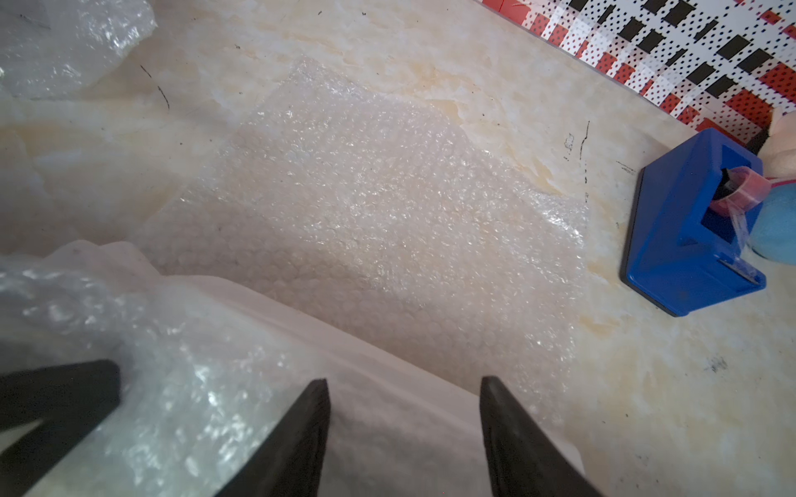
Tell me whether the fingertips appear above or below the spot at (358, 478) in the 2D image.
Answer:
above
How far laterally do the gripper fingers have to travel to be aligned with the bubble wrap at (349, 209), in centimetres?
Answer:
left 4.2 cm
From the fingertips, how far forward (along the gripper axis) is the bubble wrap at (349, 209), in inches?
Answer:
~5.8 in
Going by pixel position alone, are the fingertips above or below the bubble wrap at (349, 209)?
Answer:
below
